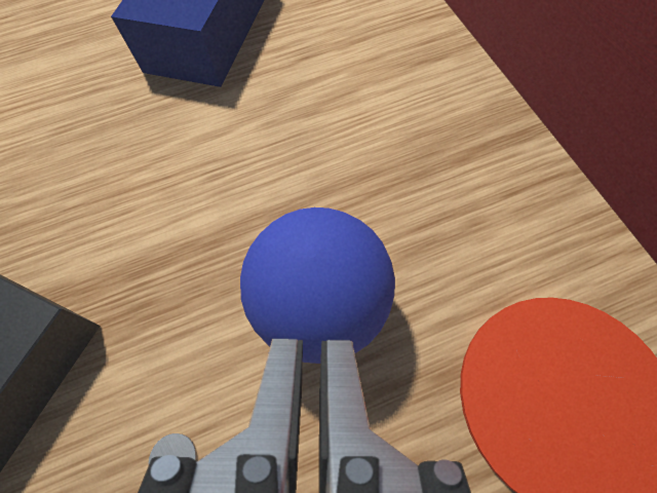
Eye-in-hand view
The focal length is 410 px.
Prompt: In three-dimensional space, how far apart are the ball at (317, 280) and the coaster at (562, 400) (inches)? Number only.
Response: 5.0

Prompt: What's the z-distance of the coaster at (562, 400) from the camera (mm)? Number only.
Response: 185

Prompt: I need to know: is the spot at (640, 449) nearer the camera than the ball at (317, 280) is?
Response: No.

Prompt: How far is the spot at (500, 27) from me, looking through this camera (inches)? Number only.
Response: 29.7

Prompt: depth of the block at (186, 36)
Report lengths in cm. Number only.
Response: 24.5

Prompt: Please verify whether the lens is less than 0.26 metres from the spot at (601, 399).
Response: Yes.

